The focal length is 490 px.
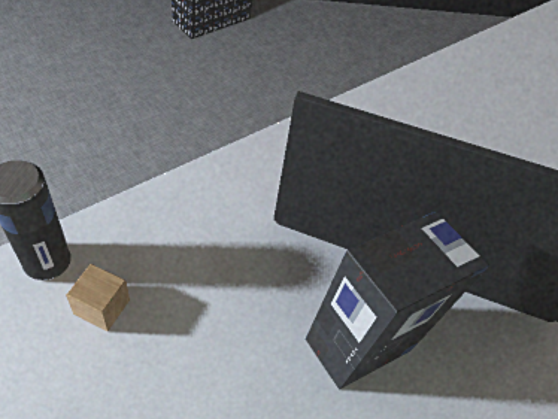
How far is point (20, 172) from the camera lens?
1.388 feet

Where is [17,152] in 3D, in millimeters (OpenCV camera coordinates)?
(-978, -213, 1761)

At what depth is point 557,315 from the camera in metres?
0.554

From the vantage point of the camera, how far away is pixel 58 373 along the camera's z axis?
0.441m

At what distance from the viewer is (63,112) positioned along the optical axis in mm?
1935

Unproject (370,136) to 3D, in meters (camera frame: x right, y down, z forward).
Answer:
(0.073, -0.059, 0.432)

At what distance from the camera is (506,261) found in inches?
20.00

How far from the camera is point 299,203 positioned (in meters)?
0.549

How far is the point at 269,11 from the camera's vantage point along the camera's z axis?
2612 millimetres

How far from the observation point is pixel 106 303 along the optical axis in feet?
1.483

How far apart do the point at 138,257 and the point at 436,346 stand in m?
0.336

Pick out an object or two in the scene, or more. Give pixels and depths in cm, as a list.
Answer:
- box [391,297]: 36.6 cm
- can [29,218]: 42.5 cm
- laptop [487,197]: 44.5 cm
